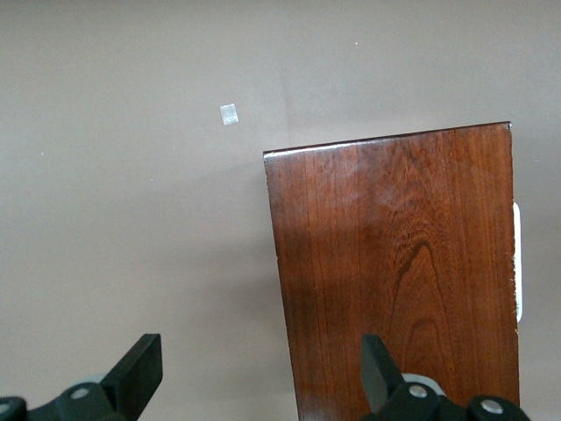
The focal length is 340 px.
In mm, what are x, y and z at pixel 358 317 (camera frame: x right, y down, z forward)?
(83, 113, 371)

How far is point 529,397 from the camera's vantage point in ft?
2.04

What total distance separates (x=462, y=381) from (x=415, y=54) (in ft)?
1.52

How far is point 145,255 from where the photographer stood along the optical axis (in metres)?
0.58

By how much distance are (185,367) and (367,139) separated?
50.9 centimetres

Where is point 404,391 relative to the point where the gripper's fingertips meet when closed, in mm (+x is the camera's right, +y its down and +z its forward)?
(48, -7, -59)

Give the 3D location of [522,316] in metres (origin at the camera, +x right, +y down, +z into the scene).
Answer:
(0.425, 0.180, 0.596)

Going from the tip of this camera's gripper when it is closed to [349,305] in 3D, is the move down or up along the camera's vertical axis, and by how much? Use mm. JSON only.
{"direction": "down", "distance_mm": 37}

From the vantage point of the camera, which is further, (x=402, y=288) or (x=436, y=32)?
(x=436, y=32)

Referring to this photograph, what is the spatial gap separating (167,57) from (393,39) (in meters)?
0.35

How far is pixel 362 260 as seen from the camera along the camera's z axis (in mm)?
362

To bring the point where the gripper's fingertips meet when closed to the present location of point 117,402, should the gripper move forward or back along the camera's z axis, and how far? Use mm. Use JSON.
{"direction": "back", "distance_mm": 50}

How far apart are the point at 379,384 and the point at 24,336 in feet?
2.31

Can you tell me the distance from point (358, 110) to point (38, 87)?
20.17 inches

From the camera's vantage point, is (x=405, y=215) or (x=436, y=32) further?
(x=436, y=32)

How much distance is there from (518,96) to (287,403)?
25.73 inches

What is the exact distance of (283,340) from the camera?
59.9 centimetres

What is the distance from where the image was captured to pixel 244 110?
54.1cm

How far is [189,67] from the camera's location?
1.742 feet

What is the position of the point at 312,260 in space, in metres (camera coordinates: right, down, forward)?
(0.031, 0.050, 0.362)

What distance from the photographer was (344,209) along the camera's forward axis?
0.35 m

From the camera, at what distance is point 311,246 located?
360mm

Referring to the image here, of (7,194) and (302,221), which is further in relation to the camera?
(7,194)

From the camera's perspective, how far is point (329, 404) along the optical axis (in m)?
0.39

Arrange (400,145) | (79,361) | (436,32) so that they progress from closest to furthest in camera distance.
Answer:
(400,145) < (436,32) < (79,361)

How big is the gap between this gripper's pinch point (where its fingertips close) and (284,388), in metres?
0.52

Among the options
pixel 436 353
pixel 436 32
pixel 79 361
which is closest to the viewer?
pixel 436 353
